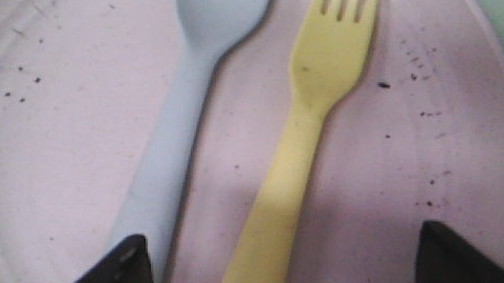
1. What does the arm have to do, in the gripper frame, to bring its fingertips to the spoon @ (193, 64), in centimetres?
left: 3.4 / up: 2.7 / forward: 8.1
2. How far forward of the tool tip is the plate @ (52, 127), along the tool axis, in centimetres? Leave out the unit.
7.2
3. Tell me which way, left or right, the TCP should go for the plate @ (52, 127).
left
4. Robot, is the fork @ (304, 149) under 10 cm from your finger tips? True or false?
true
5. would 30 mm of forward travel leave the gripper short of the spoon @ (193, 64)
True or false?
true
